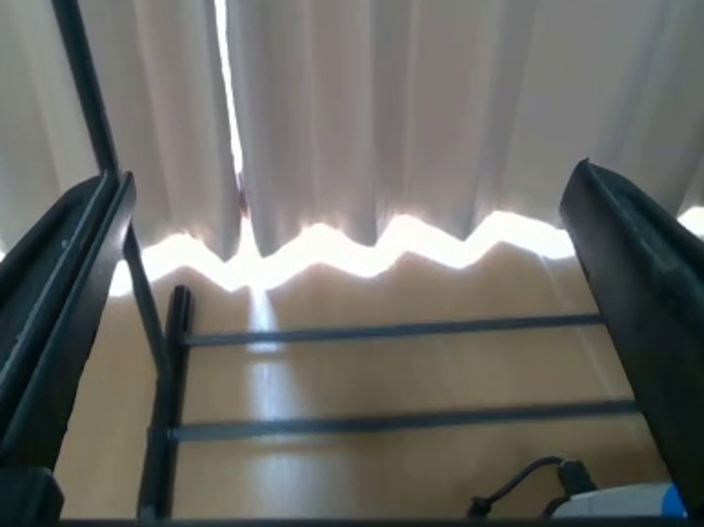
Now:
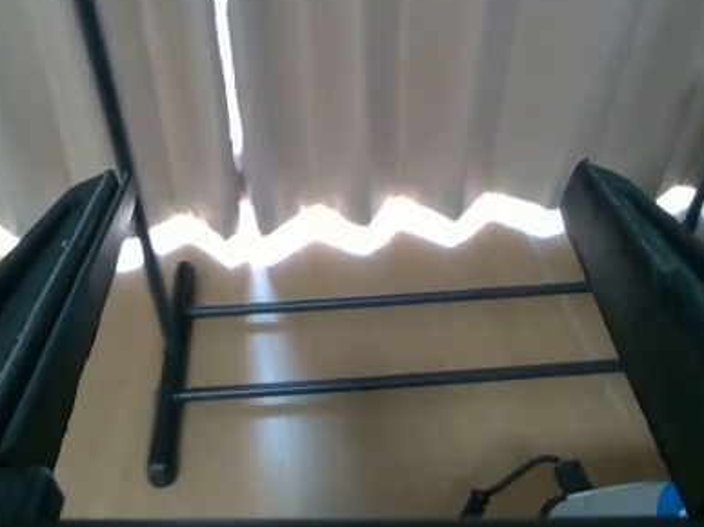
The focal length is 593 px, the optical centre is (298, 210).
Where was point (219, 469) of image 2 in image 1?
[214, 514]
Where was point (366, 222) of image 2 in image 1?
[371, 242]
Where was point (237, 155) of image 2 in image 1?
[237, 171]
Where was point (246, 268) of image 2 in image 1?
[246, 291]
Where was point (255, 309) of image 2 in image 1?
[255, 338]
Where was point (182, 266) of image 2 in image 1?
[178, 290]
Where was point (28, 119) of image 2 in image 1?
[17, 136]
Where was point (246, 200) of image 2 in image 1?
[246, 219]
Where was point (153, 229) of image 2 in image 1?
[147, 251]
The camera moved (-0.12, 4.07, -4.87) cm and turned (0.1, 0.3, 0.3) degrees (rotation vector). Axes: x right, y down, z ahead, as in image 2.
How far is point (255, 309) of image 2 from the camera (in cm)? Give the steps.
In image 1: (255, 338)
Lens distortion: small
Without the rotation = (255, 338) rotated by (-0.1, -0.3, -0.3) degrees = (253, 339)
Parallax in y = 339 - 309 = 30 px
Pixels from centre = 339 - 210 = 129 px
Depth = (focal length * move down - pixels from centre * move ahead) / parallax = (593 * 4.07 - 129 * (-4.87)) / 30 = (2413.51 - (-628.23)) / 30 = 3041.74 / 30 = 101.4 cm
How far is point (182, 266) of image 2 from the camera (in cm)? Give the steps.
In image 1: (178, 290)
Lens distortion: small
Without the rotation = (178, 290) rotated by (-0.1, -0.3, -0.3) degrees = (175, 292)
Parallax in y = 292 - 266 = 26 px
Pixels from centre = 292 - 210 = 82 px
Depth = (focal length * move down - pixels from centre * move ahead) / parallax = (593 * 4.07 - 82 * (-4.87)) / 26 = (2413.51 - (-399.34)) / 26 = 2812.85 / 26 = 108.2 cm
